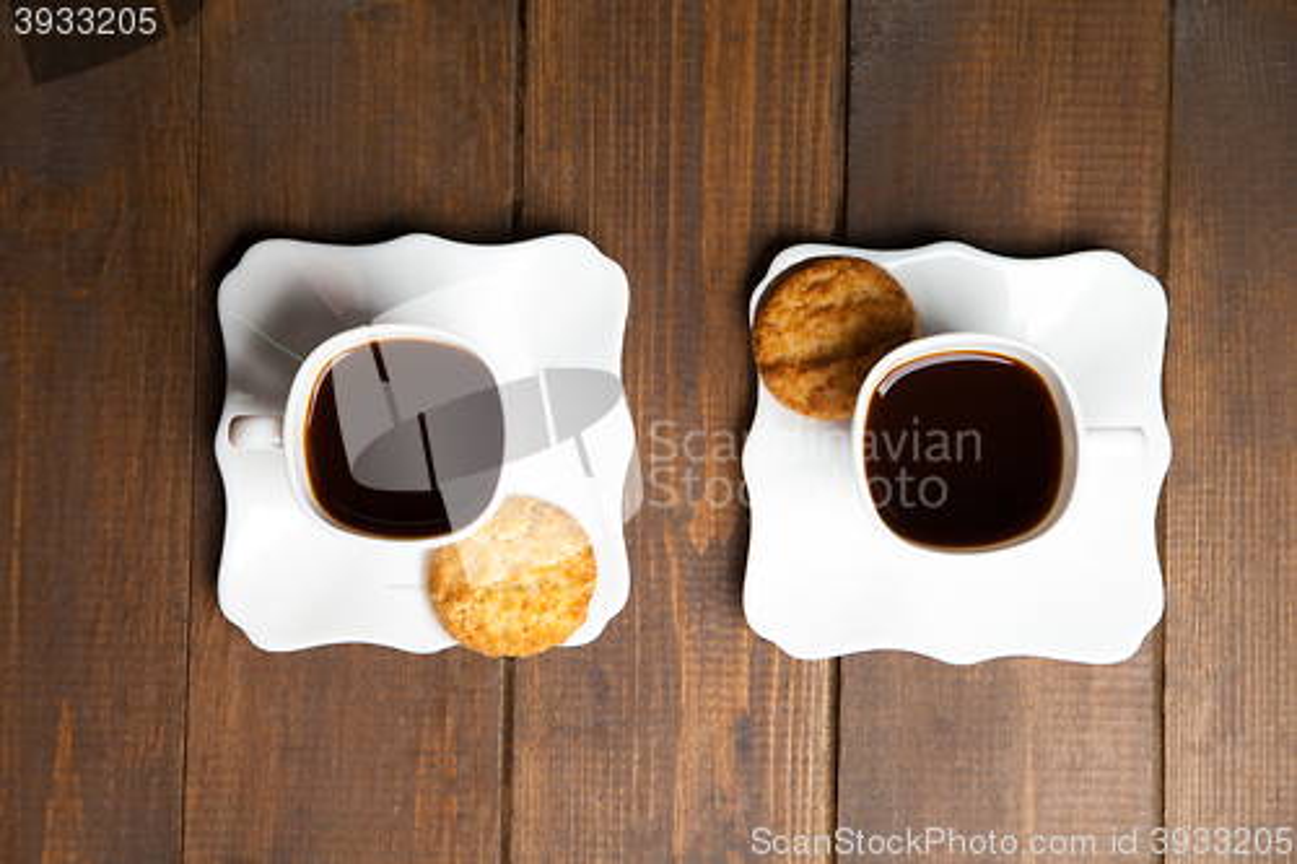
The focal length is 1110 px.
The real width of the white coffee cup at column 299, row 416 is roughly 58 millimetres.
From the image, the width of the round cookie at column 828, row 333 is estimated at 50 millimetres.
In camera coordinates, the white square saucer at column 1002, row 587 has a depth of 350 millimetres.
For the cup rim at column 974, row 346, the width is 64 millimetres.
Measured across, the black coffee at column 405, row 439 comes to 60 millimetres.
